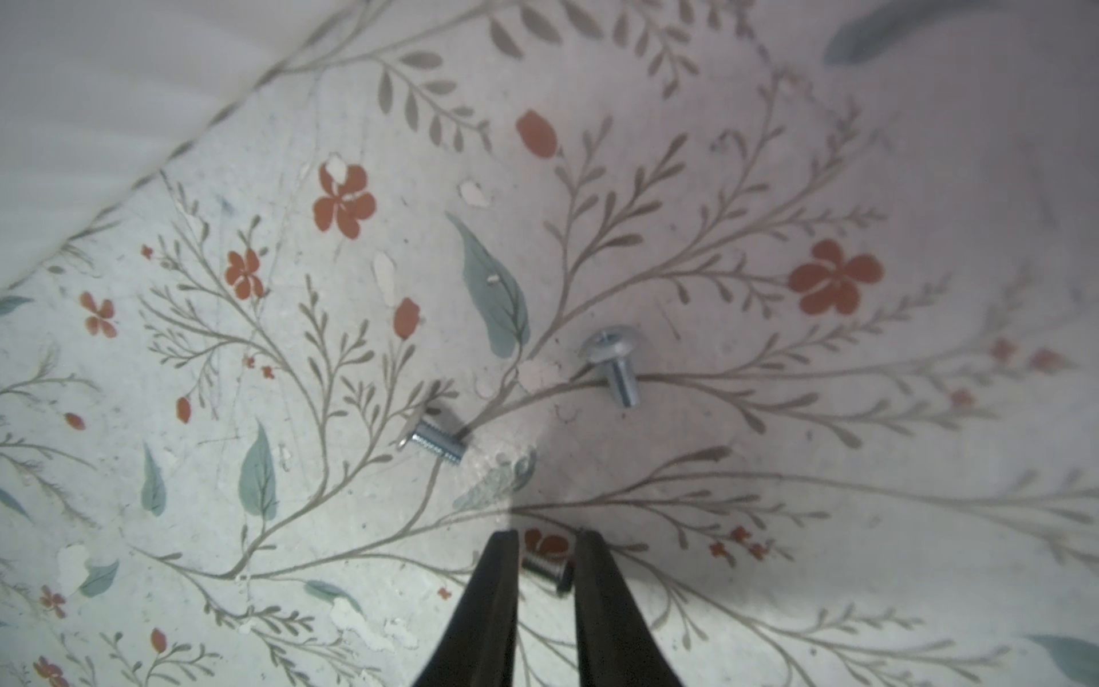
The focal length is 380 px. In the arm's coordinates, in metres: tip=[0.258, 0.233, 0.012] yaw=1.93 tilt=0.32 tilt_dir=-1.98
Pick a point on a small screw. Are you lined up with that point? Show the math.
Small screw: at (545, 569)
Spot straight below the gripper: (553, 535)
Gap right in the image: about -0.002 m
Gap up in the image: about -0.010 m
Image right, in the arm's axes = (cos(yaw), sin(yaw)) = (cos(1.93), sin(1.93)) = (-0.352, 0.936)
Image up, in the arm's axes = (-sin(yaw), cos(yaw)) = (-0.936, -0.352)
Move = gap right * image right + gap up * image up = -0.002 * (-0.352, 0.936) + (-0.010) * (-0.936, -0.352) = (0.010, 0.002) m
Target = tip + move = (0.258, 0.233) + (0.010, 0.002) = (0.268, 0.235) m
Distance to move = sqrt(0.010^2 + 0.002^2) = 0.010 m
Lined up (within 0.02 m)? 0.010 < 0.02, so yes
